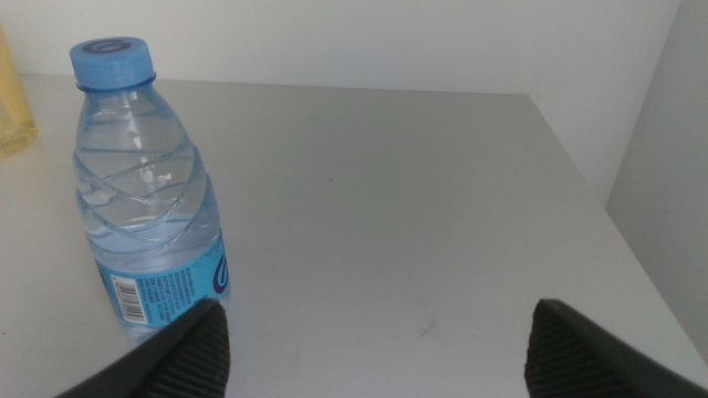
1. After a pan to centre the bottle at pixel (148, 209) that stops halfway, on which side of centre does the bottle at pixel (148, 209) remain, left or right?
Left.
2. Looking at a transparency of this image from the side where it reads correctly, is the bottle at pixel (148, 209) to the right or left?
Left.
3. If the camera pans right, will the blue cap at pixel (112, 60) drift toward the middle of the frame?
No.
